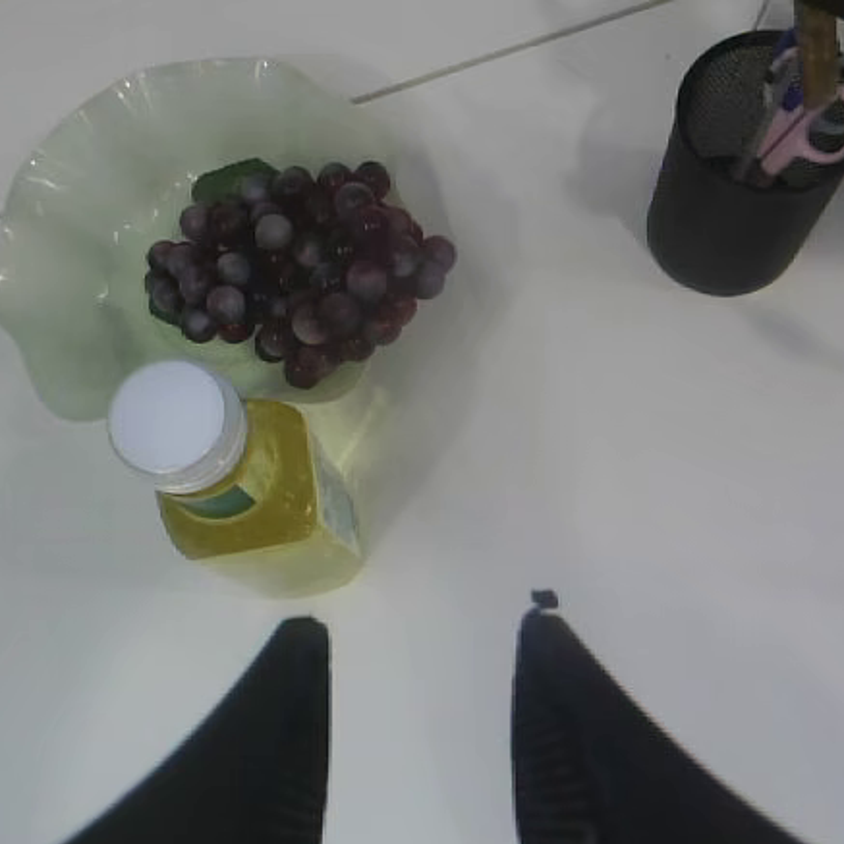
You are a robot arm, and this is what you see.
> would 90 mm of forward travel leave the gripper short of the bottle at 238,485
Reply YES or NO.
YES
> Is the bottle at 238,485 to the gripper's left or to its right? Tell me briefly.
From what I can see, left.
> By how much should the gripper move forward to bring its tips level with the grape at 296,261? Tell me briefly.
361 mm.
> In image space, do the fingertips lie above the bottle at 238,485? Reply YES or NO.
NO.
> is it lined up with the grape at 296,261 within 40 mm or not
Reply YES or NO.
NO
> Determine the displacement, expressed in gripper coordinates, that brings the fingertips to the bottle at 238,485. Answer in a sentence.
It's 60 mm left, 57 mm down and 196 mm forward in the gripper's frame.
